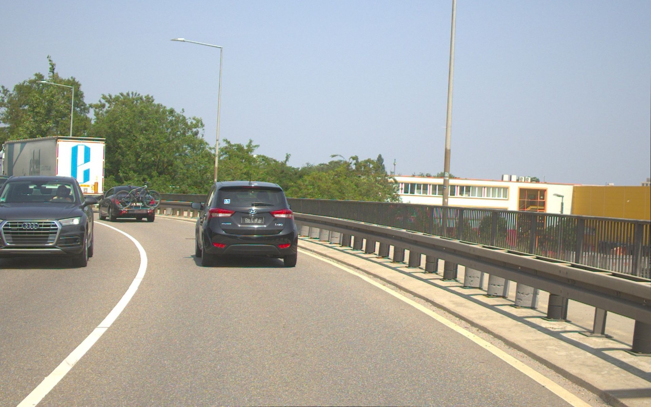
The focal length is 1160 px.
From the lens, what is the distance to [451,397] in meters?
8.36

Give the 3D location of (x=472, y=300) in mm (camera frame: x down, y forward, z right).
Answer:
(1296, 15021, 1925)

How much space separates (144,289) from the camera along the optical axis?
16831 mm

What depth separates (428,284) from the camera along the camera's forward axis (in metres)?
17.5

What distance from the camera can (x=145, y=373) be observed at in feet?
31.0

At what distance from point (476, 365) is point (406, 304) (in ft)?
17.1

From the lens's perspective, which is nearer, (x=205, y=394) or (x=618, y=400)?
(x=618, y=400)

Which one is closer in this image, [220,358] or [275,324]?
[220,358]

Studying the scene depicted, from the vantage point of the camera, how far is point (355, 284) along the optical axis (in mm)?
18125

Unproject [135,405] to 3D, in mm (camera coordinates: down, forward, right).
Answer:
(1431, 8135, -1312)

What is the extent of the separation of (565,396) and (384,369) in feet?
5.86

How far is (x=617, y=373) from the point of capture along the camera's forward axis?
29.9 feet

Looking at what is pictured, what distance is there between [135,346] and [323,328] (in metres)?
2.35

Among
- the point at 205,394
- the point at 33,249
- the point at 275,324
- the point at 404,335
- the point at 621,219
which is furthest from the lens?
the point at 33,249

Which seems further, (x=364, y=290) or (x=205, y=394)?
(x=364, y=290)

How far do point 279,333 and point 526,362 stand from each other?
2.86m

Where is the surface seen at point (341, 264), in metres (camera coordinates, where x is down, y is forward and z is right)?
(1.25, 22.50, 0.35)

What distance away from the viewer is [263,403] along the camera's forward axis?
8.18m

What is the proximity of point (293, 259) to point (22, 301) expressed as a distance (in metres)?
7.08

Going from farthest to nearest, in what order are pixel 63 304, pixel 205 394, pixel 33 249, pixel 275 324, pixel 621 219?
pixel 33 249
pixel 621 219
pixel 63 304
pixel 275 324
pixel 205 394

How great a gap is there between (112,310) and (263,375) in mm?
5071

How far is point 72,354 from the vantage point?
10542mm

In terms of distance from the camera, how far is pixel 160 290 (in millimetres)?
16758
